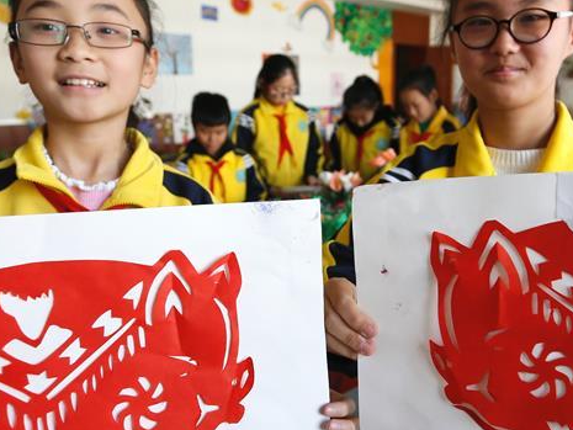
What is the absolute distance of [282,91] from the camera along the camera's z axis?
2.58 m

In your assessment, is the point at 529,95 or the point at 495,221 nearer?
the point at 495,221

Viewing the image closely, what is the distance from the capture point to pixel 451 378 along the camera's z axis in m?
0.55

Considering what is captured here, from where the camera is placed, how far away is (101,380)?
0.56m

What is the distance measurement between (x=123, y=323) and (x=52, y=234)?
0.40ft

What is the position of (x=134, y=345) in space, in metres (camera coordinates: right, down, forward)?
(-0.17, 0.15, 0.57)

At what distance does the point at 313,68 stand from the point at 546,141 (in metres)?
5.57

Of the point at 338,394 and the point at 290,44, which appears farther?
the point at 290,44

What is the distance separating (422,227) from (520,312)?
15 centimetres

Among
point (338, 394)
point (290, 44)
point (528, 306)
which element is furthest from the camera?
point (290, 44)

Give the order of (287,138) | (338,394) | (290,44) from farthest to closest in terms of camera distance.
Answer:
(290,44)
(287,138)
(338,394)

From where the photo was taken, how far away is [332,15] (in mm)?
6080

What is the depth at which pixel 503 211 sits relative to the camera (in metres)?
0.52

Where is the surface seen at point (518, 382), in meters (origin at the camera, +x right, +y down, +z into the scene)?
(0.27, 0.19, 0.53)

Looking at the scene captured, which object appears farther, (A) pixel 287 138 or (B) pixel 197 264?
(A) pixel 287 138

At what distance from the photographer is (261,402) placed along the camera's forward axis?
58 cm

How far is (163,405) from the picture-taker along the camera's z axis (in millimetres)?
573

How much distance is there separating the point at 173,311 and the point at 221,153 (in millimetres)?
1770

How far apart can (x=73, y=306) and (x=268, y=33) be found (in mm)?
5399

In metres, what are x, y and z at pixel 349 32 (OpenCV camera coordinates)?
(0.84, -2.33, 6.27)

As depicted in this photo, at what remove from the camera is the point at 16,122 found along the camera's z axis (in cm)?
418

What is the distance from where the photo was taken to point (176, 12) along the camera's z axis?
4.89 meters

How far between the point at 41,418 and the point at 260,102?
2.31m
